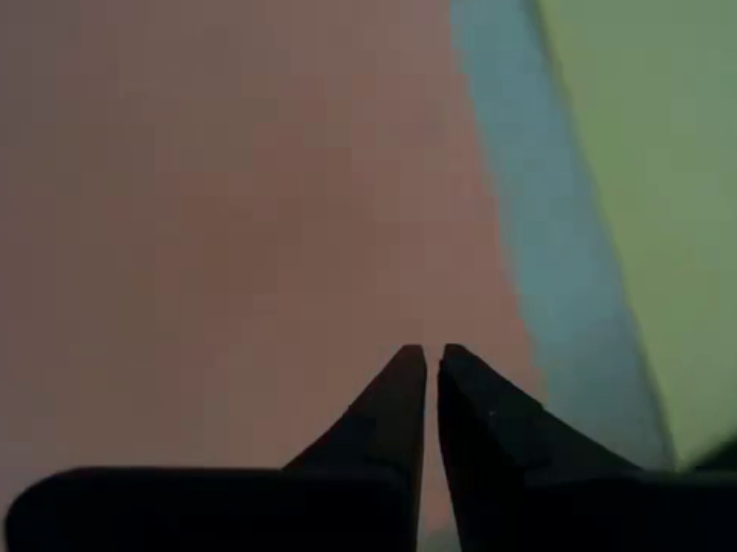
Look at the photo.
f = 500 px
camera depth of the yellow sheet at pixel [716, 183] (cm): 15.9
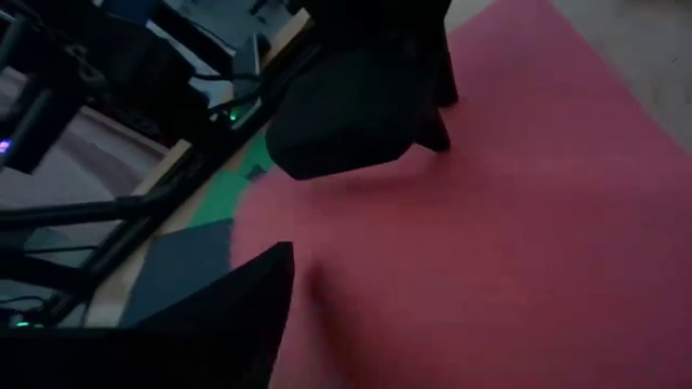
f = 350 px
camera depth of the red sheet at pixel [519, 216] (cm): 17.0
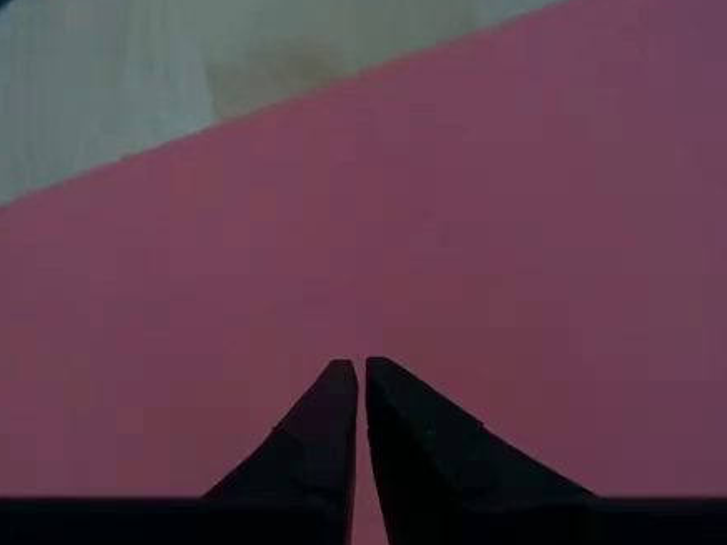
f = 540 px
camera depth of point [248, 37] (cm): 17.3
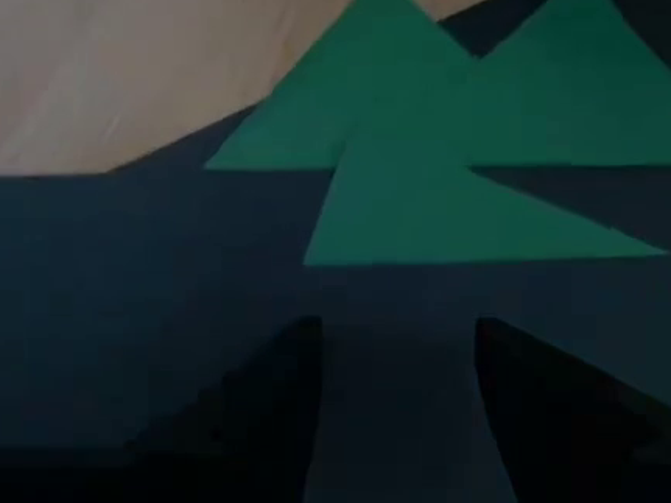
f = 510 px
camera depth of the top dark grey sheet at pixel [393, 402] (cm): 11.9
